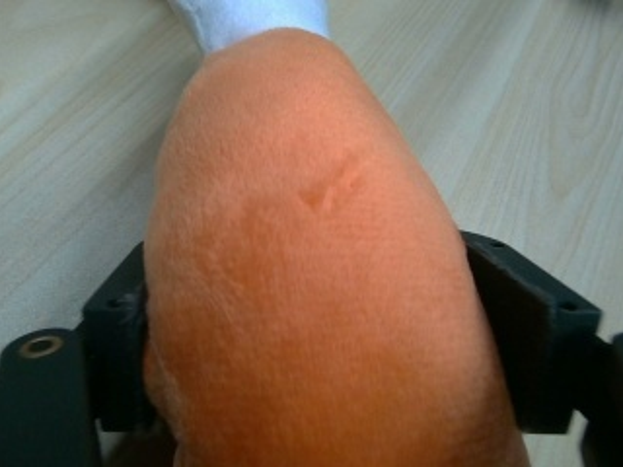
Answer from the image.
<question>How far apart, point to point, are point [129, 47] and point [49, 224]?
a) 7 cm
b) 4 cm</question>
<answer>a) 7 cm</answer>
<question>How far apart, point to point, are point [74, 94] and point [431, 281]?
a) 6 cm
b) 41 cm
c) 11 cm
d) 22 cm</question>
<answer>c) 11 cm</answer>
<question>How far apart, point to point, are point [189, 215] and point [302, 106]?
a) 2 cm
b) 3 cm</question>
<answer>b) 3 cm</answer>
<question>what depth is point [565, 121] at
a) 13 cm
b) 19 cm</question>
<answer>b) 19 cm</answer>
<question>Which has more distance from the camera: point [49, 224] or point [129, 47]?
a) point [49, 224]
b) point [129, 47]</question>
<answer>b) point [129, 47]</answer>
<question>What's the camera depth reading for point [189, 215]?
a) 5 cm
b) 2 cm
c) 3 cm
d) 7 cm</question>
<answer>d) 7 cm</answer>
